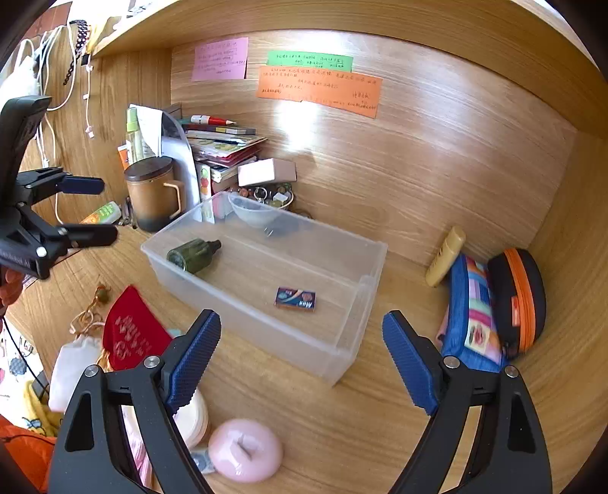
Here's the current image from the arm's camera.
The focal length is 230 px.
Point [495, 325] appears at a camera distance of 21.0 cm.
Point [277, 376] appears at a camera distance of 22.2 cm.
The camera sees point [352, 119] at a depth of 30.9 cm.
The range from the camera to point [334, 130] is 33.2 cm.
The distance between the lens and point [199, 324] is 9.4 cm.
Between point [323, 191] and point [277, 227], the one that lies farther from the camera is point [323, 191].
